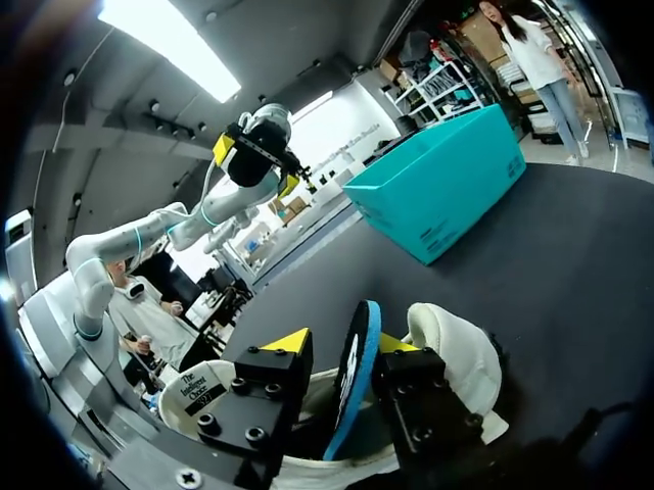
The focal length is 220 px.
point (511, 143) camera depth	25.6 cm
range to point (341, 202)	138.6 cm
sensor-to-point (211, 141) distance	355.1 cm
point (387, 361) depth	7.7 cm
